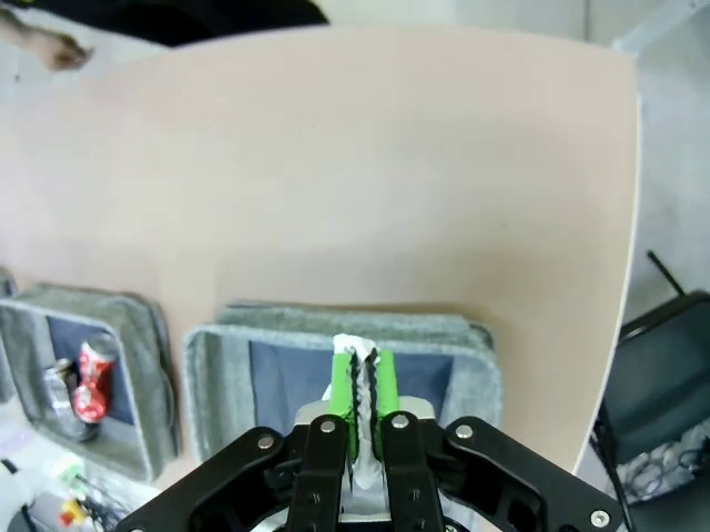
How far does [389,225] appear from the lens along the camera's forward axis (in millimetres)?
362

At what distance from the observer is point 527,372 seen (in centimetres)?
35.9

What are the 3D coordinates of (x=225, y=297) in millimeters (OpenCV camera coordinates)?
(-133, 22, 413)

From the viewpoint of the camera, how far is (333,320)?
1.158ft

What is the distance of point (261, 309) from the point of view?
38.8cm

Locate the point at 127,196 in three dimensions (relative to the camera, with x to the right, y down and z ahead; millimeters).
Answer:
(-263, -93, 418)

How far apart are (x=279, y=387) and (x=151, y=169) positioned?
0.278m

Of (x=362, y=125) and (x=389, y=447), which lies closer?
(x=389, y=447)

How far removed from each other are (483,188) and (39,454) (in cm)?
103.2

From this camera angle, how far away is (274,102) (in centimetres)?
36.0

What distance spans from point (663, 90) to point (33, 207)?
1.670 meters

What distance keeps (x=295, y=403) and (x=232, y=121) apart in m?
0.298

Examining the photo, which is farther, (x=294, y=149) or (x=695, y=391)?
(x=695, y=391)

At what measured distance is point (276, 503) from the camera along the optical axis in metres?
0.103

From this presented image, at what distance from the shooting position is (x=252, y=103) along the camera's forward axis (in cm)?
36.5

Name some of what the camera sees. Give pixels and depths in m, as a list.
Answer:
- white paper ball [357, 347]: 0.145 m

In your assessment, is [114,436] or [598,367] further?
[114,436]

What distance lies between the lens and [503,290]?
350 millimetres
